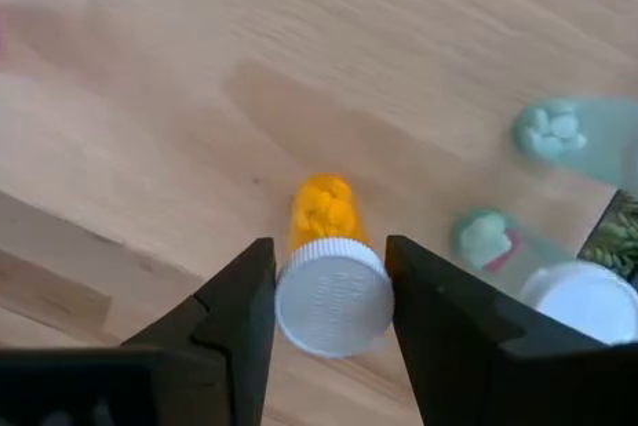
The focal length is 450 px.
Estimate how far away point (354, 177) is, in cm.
15.9
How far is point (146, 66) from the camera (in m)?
0.153
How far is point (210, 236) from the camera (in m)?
0.164
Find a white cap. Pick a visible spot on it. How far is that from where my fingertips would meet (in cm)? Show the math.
Where the fingertips would meet: at (338, 254), depth ~ 10.9 cm
White cap: at (335, 287), depth ~ 9.2 cm
Forward = object depth - fingertip depth = 9.2 - 10.9 = -1.7 cm
Right of the fingertips ~ -0.2 cm
Down from the fingertips ~ 0.4 cm
Total distance = sqrt(forward**2 + right**2 + down**2) = sqrt((-1.7)**2 + (-0.2)**2 + 0.4**2) = 1.8 cm
